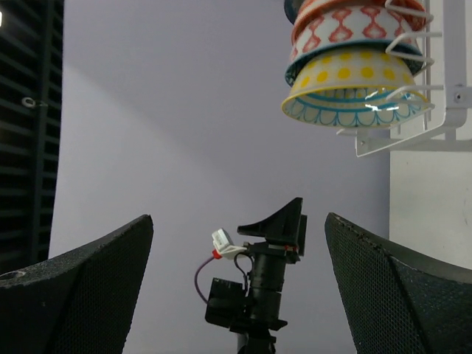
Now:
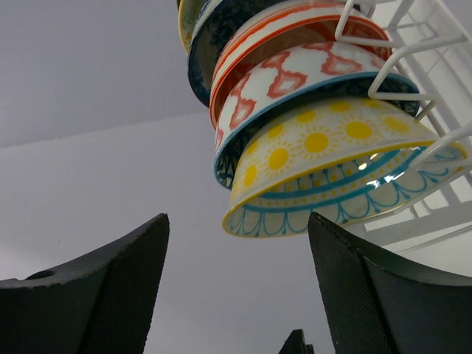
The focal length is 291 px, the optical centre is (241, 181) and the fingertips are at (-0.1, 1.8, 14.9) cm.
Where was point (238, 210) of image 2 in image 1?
[292, 100]
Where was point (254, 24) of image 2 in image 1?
out of view
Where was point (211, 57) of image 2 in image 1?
out of view
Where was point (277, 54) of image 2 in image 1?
[343, 10]
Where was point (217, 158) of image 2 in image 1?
[289, 66]
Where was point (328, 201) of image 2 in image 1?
[349, 110]
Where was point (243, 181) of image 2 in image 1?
[300, 83]
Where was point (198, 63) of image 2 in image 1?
out of view
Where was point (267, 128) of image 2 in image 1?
[322, 56]
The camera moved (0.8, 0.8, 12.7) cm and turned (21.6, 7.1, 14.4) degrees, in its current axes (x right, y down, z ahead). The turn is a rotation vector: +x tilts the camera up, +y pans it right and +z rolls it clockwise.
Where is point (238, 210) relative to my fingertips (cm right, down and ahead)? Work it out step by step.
Same point in image 1: (292, 100)
Lens distortion: small
Without the rotation = (292, 100) rotated by (-21.6, -7.1, -14.4) degrees = (247, 206)
Parallax in x = 247 - 238 = 9 px, too small to triangulate
Depth ≈ 16.5 cm
Right of the camera = (x - centre x) * depth / focal length = (238 - 241) * 16.5 / 291 = -0.2 cm
Down from the camera = (y - centre y) * depth / focal length = (210 - 181) * 16.5 / 291 = 1.6 cm
From the fingertips = (right, down, depth) - fingertips = (-0.2, 1.6, 16.5) - (-0.1, 1.8, 14.9) = (-0.1, -0.2, 1.6) cm
Between the fingers? maybe
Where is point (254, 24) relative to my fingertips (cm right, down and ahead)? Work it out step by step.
Same point in image 1: out of view, so can't triangulate
Depth ≈ 14.7 cm
Right of the camera = (x - centre x) * depth / focal length = (254 - 241) * 14.7 / 291 = 0.7 cm
Down from the camera = (y - centre y) * depth / focal length = (24 - 181) * 14.7 / 291 = -7.9 cm
From the fingertips = (right, down, depth) - fingertips = (0.7, -7.9, 14.7) - (-0.1, 1.8, 14.9) = (0.8, -9.7, -0.2) cm
Between the fingers? no
